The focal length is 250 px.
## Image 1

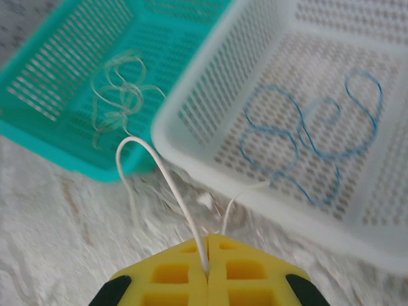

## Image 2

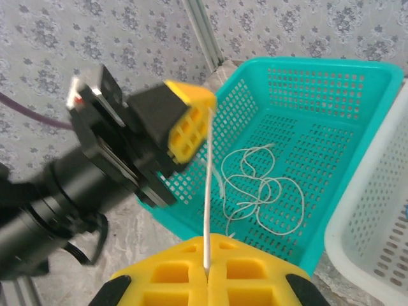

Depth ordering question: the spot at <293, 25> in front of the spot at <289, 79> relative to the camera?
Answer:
no
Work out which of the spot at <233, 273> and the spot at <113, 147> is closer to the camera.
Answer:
spot at <233, 273>
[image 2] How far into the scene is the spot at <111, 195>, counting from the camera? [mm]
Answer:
175
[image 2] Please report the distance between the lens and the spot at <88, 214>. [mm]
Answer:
175
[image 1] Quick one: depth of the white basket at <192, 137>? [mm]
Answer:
300
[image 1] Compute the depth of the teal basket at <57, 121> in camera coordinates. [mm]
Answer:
410
